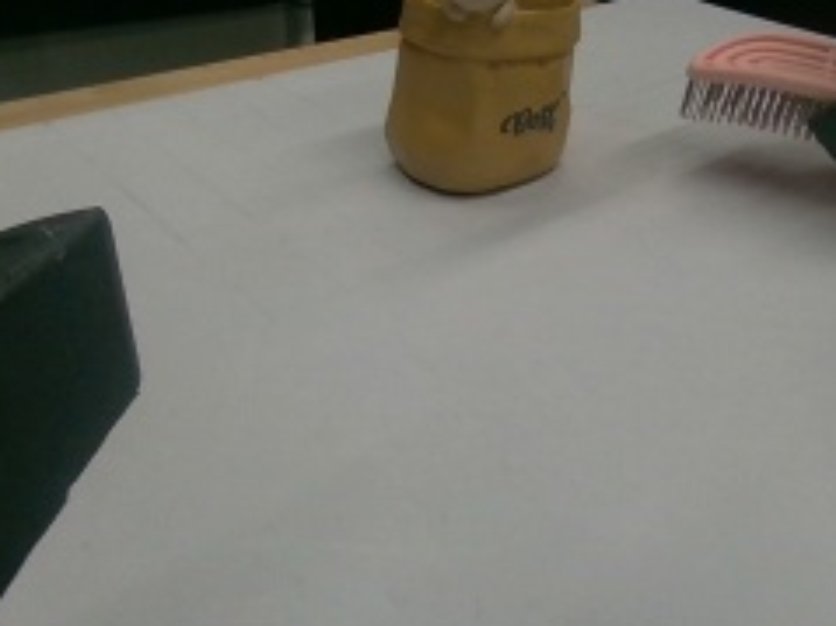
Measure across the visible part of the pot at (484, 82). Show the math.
Physical size ≈ 7.5 cm
Edges: (399, 50), (572, 74)
Apparent size = √((572 − 399)² + (74 − 50)²) = 175 px
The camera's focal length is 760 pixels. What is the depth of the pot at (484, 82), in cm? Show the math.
Distance from the camera = focal length × physical size / apparent size = 760 × 7.5 / 175 = 32.6 cm
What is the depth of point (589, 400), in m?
0.225
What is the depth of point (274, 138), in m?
0.379
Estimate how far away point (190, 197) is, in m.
0.322
